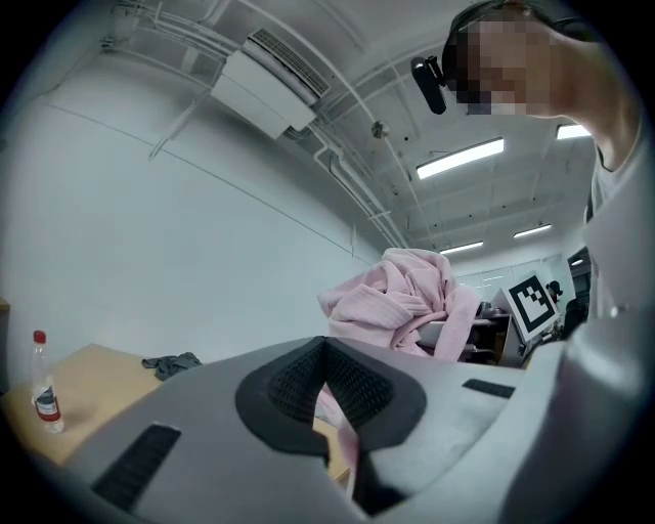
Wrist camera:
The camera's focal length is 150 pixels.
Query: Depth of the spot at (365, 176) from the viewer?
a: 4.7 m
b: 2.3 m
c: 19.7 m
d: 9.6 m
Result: b
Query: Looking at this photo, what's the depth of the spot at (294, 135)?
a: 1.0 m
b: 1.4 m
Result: b
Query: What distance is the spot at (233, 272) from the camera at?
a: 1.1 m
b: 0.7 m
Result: a
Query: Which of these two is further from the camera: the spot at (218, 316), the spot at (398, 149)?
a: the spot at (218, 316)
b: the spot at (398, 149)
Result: b
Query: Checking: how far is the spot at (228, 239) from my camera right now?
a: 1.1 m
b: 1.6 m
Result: a
